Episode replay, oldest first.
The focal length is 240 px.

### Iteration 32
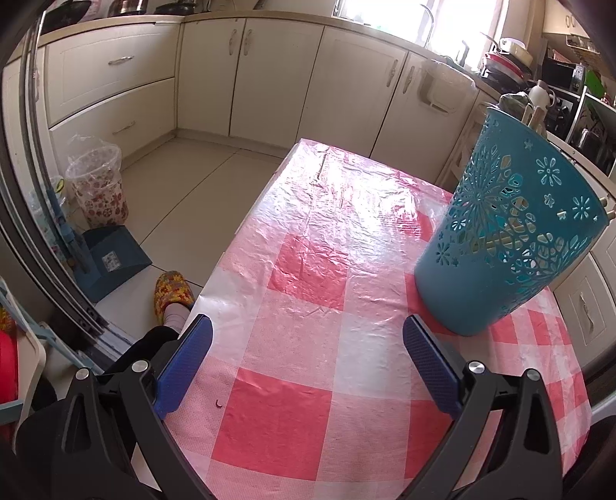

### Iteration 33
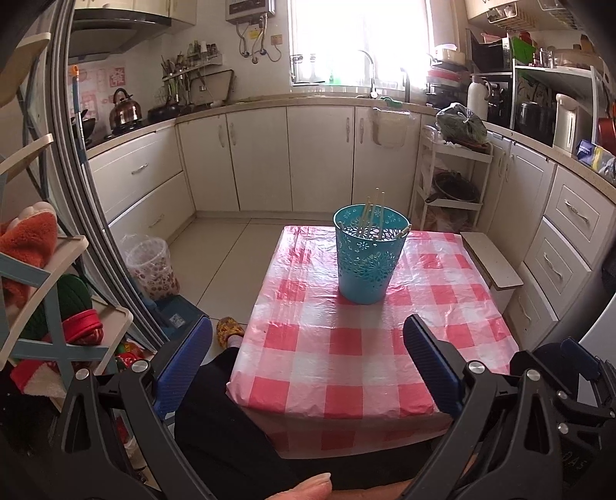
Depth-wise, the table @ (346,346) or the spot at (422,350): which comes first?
spot at (422,350)
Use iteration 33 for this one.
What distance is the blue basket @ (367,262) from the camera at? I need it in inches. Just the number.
14.8
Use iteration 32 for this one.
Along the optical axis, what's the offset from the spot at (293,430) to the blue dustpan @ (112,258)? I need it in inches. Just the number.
18.3
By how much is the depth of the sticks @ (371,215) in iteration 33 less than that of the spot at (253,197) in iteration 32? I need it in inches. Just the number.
19.3
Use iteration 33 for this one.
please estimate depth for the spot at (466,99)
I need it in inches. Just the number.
42.1
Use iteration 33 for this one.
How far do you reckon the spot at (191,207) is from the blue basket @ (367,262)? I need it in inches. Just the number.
60.8
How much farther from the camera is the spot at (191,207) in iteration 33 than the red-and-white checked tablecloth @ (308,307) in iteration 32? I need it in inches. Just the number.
55.3
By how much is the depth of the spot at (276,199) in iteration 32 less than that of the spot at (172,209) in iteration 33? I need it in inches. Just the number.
44.8
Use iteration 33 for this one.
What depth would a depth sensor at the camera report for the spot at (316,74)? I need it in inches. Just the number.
56.7
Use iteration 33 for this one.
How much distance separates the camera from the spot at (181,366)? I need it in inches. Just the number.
3.0
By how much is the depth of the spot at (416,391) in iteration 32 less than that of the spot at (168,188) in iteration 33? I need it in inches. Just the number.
45.5
